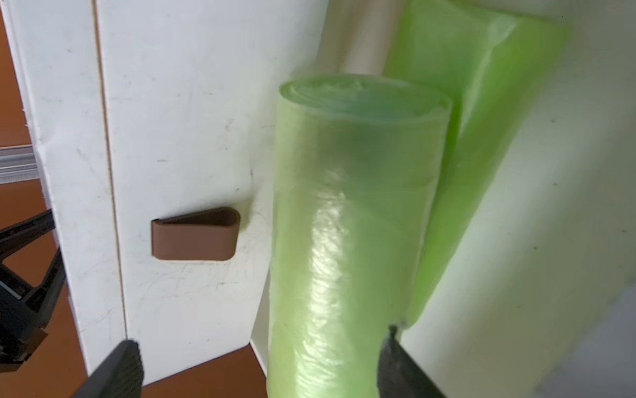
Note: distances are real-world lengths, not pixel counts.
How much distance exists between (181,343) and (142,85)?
15.2 cm

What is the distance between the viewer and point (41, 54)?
3.20 inches

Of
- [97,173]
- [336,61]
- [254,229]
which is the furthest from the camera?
[254,229]

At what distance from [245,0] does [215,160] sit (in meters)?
0.056

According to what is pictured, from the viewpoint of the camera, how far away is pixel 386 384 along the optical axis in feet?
0.323

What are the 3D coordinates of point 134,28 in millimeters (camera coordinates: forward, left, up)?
(91, 52, 45)

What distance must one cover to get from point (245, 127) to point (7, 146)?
60.5 centimetres

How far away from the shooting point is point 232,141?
0.439 ft

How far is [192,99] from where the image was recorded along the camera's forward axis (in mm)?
114

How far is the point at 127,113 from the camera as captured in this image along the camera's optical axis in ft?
0.341

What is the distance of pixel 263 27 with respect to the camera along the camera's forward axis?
0.373 ft

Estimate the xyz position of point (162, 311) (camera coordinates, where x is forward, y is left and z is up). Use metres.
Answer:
(0.175, 0.078, -0.052)

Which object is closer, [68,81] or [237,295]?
[68,81]

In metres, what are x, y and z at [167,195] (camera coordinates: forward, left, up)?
(0.132, 0.059, 0.001)

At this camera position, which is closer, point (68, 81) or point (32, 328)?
point (68, 81)

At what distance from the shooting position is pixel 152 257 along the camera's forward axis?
0.487 feet

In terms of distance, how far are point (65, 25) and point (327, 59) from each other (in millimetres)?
90

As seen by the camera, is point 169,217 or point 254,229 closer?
point 169,217

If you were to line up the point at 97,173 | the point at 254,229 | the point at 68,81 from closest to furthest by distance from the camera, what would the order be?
the point at 68,81, the point at 97,173, the point at 254,229

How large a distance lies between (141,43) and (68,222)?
66 millimetres

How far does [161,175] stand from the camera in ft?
0.411

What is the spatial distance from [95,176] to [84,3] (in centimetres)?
5.3

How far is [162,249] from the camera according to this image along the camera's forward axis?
0.470 ft
